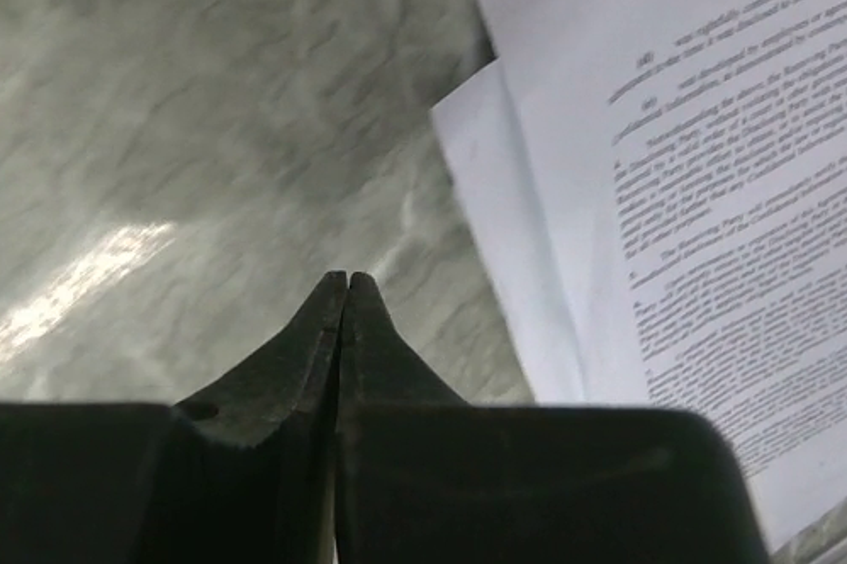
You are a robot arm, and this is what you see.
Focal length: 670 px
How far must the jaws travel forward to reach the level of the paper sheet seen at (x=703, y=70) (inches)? About 2.6 in
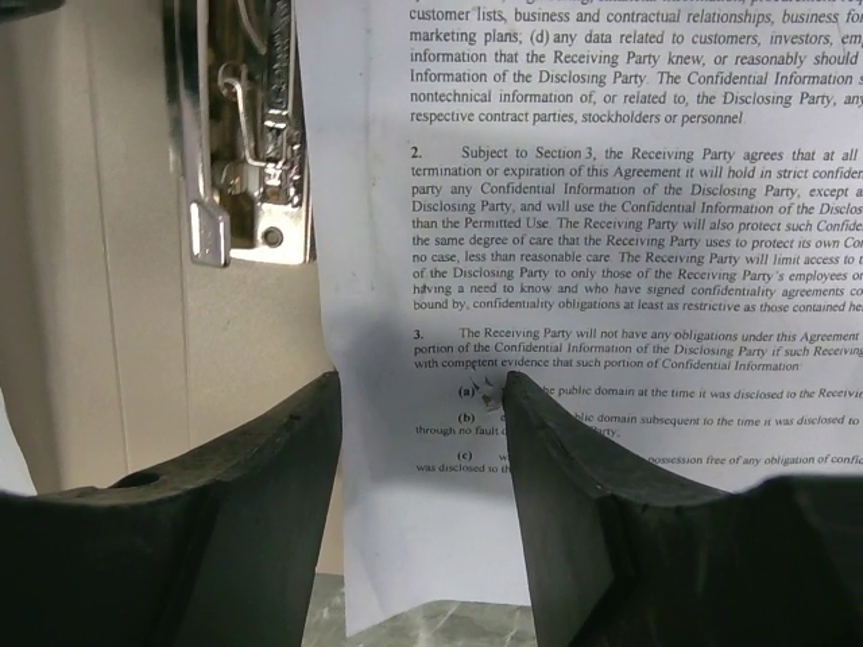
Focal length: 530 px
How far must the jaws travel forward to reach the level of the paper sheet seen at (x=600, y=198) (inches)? About 1.1 in
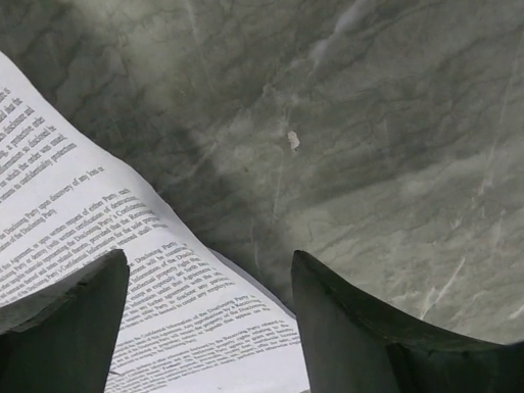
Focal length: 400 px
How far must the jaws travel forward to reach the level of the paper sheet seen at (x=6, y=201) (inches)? About 1.2 in
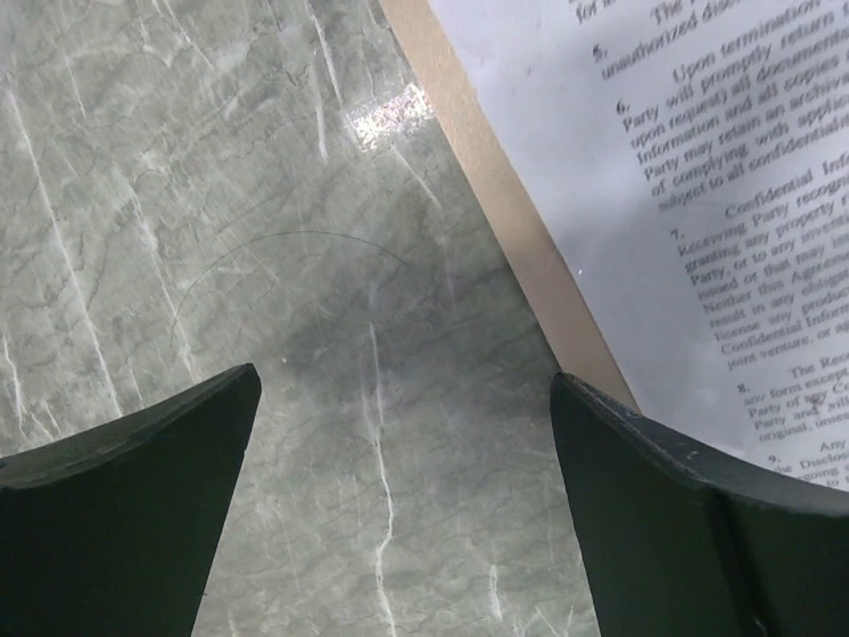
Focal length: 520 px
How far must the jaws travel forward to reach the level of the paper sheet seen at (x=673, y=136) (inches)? About 1.2 in
